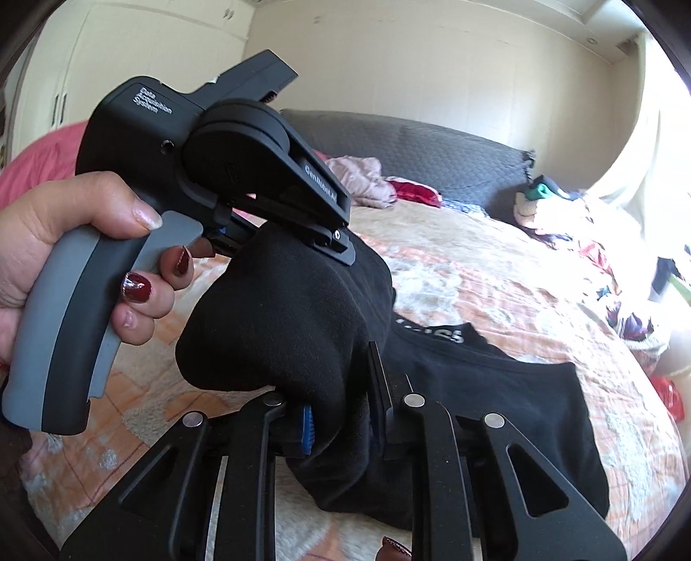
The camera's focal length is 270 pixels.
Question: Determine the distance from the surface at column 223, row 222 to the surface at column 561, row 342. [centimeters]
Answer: around 47.8 cm

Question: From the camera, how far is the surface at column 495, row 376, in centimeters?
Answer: around 23.6 cm

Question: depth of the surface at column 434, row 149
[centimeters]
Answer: around 173.9 cm

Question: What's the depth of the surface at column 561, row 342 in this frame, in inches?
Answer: around 12.5 in

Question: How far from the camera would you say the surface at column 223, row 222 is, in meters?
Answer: around 0.103 m

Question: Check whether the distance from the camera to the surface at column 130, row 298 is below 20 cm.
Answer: yes

